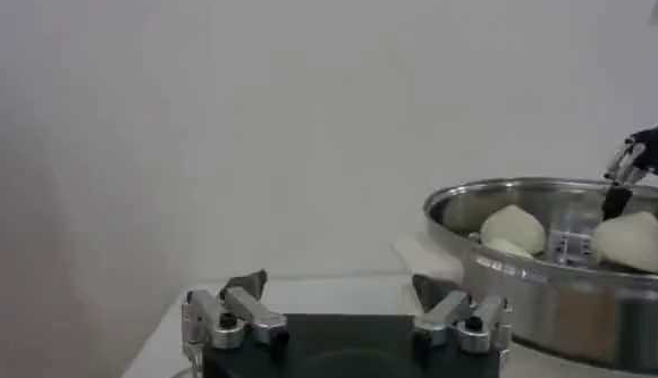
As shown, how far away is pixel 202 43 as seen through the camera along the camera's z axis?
627 millimetres

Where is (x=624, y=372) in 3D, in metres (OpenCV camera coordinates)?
(0.208, 0.129, 0.266)

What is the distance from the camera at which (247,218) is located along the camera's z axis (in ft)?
2.327

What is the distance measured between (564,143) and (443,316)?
64.9 centimetres

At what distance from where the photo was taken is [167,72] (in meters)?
0.641

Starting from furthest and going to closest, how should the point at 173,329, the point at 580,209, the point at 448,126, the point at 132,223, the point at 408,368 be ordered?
1. the point at 132,223
2. the point at 448,126
3. the point at 173,329
4. the point at 580,209
5. the point at 408,368

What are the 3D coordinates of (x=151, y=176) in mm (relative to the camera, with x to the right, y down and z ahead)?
(-332, -23, 692)

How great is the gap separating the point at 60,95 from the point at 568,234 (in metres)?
0.837

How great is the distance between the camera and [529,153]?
660 mm

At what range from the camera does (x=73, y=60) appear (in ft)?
2.096

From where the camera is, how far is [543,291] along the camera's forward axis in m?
0.275

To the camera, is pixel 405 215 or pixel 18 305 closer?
pixel 405 215

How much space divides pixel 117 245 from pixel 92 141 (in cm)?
20.8

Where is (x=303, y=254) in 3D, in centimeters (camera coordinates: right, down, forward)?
(-4.9, 12.7, 72.6)

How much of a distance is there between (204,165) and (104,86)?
219 millimetres

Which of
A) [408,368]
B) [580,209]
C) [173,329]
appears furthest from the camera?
[173,329]

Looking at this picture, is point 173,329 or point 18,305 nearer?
point 173,329

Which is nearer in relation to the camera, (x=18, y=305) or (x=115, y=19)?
(x=115, y=19)

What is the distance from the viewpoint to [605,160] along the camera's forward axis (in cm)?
66.0

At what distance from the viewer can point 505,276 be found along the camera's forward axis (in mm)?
292

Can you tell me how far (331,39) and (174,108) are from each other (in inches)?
11.88

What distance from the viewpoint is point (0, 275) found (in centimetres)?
75.7

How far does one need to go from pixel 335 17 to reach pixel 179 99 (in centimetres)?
30.3
